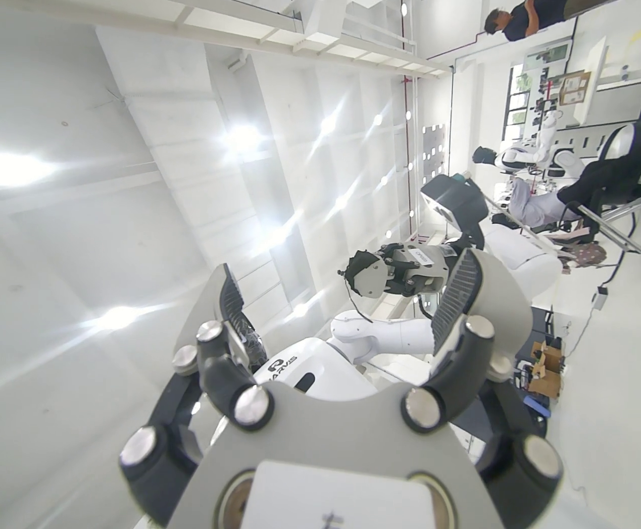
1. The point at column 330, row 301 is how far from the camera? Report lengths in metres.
Around 5.843 m.
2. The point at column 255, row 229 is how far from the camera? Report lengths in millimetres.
Around 4318 mm.
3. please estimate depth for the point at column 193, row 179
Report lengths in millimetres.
Around 3451 mm.
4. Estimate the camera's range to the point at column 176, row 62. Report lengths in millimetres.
Around 2963 mm.
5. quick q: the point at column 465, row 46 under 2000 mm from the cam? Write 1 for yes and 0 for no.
0
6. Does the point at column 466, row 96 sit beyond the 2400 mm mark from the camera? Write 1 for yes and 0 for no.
1
